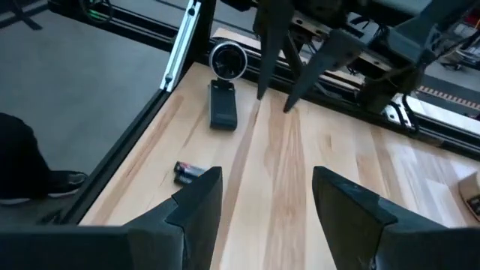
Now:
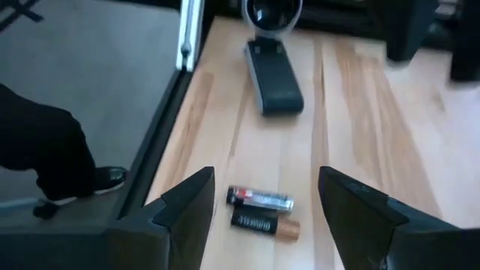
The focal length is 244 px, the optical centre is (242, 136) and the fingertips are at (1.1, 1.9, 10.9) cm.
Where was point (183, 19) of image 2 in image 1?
[171, 59]
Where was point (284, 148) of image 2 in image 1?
[219, 150]
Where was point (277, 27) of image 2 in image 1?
[229, 77]
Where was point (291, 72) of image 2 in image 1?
[234, 104]
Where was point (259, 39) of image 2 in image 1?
[219, 81]
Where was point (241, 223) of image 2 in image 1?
[181, 180]
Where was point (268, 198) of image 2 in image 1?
[200, 171]
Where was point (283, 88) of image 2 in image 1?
[226, 113]
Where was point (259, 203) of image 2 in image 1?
[193, 172]
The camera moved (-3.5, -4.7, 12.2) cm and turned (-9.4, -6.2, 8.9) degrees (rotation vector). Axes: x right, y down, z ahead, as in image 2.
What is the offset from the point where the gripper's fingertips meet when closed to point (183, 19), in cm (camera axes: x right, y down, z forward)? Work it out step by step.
Same point in image 1: (171, 59)
Lens distortion: small
Corrected for the turn = (171, 59) rotated by (9.4, 6.2, -8.9) degrees = (181, 26)
Shift in y = 26 - 19 = 7 px, too small to triangulate
Depth ≈ 26.7 cm
Right of the camera = (x - centre x) * depth / focal length = (183 - 242) * 26.7 / 244 = -6.5 cm
Down from the camera = (y - centre y) * depth / focal length = (19 - 136) * 26.7 / 244 = -12.8 cm
From the fingertips = (right, down, depth) - fingertips = (-6.5, -12.8, 26.7) - (1.1, 1.9, 10.9) = (-7.6, -14.7, 15.8) cm
Between the fingers? no
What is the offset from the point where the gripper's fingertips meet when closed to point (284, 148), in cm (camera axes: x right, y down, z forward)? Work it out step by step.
Same point in image 1: (219, 150)
Lens distortion: small
Corrected for the turn = (219, 150) rotated by (9.4, 6.2, -8.9) degrees = (245, 111)
Shift in x = 245 - 284 = -39 px
Pixels from centre = 245 - 242 = 3 px
Depth = (focal length * move right - pixels from centre * move ahead) / shift = (244 * (-3.5) - 3 * 12.2) / (-39) = (-854 - 36.6) / (-39) = -890.6 / (-39) = 22.8 cm
Right of the camera = (x - centre x) * depth / focal length = (284 - 242) * 22.8 / 244 = 3.9 cm
Down from the camera = (y - centre y) * depth / focal length = (148 - 136) * 22.8 / 244 = 1.1 cm
From the fingertips = (right, down, depth) - fingertips = (3.9, 1.1, 22.8) - (1.1, 1.9, 10.9) = (2.8, -0.8, 11.9) cm
Between the fingers? no
